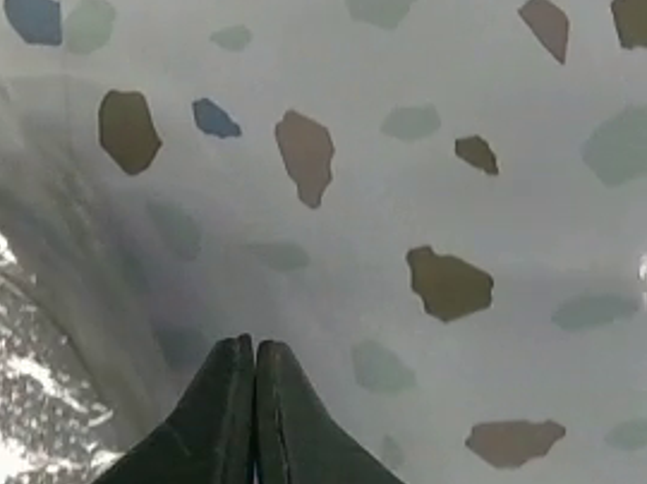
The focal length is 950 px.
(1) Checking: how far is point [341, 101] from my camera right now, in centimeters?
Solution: 19.7
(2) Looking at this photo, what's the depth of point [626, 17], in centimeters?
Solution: 18.1
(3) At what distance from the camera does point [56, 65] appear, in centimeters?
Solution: 20.7
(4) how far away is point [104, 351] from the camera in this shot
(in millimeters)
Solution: 184
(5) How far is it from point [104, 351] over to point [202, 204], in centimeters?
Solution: 4.2
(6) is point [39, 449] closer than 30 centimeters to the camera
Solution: yes
